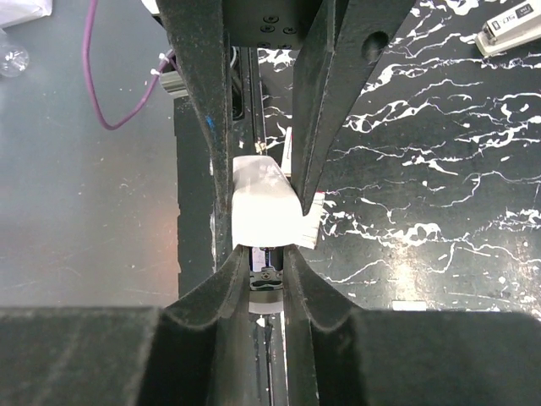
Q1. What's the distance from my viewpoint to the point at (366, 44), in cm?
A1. Its depth is about 10cm.

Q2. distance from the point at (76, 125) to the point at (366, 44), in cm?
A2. About 59cm apart.

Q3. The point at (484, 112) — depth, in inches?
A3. Roughly 16in.

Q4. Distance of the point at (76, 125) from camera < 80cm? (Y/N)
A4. Y

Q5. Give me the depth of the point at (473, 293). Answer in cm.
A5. 37cm or so.

